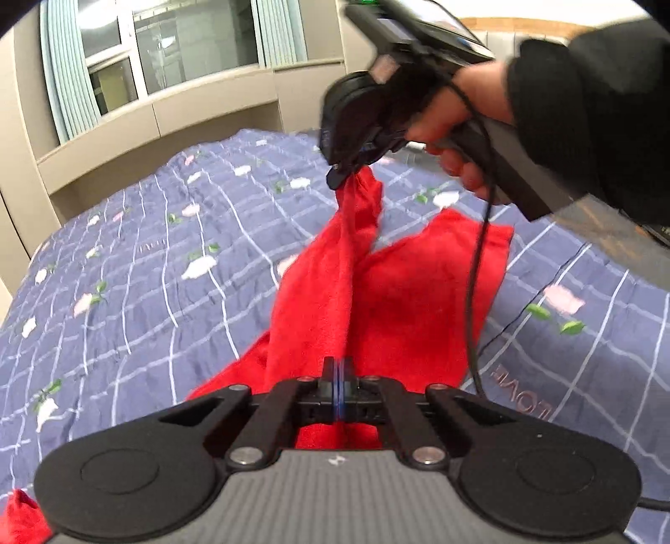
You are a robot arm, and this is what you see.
Operator: For this image, determine the depth of the spot at (197,144). Report lengths in cm.
Robot: 145.3 centimeters
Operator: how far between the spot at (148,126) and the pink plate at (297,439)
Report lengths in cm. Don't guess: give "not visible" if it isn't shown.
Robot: not visible
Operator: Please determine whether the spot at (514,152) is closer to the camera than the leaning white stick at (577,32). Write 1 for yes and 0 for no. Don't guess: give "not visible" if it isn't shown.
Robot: not visible
Operator: Tell me how far into the scene the spot at (293,67) sits, measured from the camera. Report lengths in cm.
Robot: 138.7 centimeters
